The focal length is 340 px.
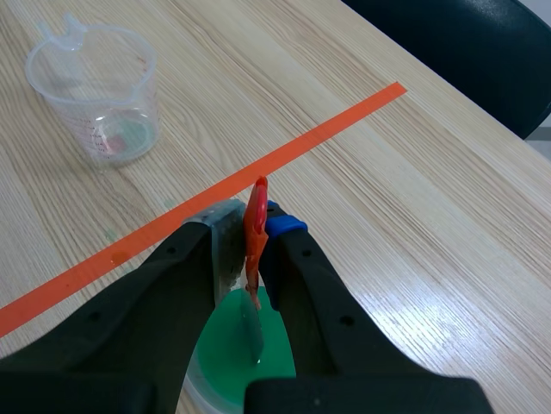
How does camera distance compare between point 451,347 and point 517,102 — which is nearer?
point 451,347

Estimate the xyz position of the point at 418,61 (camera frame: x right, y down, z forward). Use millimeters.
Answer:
(187, -194, 453)

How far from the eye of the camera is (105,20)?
0.411 metres

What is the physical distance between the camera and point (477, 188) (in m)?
0.360

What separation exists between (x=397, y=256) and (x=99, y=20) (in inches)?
17.38

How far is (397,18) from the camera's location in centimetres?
48.1

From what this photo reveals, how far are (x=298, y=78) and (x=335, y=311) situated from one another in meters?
0.379

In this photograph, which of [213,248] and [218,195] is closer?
[213,248]

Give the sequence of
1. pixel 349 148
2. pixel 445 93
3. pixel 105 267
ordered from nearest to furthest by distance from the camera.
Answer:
pixel 105 267 → pixel 349 148 → pixel 445 93

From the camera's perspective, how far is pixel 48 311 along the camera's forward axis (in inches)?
9.71

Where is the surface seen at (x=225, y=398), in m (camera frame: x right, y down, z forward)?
(-0.035, 0.123, 0.213)

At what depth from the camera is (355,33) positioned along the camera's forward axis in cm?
46.5

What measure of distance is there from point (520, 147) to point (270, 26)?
1.147ft

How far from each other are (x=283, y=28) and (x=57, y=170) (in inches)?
12.88

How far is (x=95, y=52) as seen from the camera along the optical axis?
0.990 feet

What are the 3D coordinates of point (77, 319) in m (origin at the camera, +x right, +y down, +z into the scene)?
(-0.039, 0.022, 0.063)

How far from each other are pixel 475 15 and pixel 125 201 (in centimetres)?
47.7

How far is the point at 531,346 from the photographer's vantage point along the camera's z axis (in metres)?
0.284

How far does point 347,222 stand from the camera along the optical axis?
318mm

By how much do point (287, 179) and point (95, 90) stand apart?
0.747 feet

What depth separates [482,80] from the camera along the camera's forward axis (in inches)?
17.11

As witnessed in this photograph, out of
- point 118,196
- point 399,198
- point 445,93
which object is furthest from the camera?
point 445,93

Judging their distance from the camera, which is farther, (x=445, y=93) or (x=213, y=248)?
(x=445, y=93)
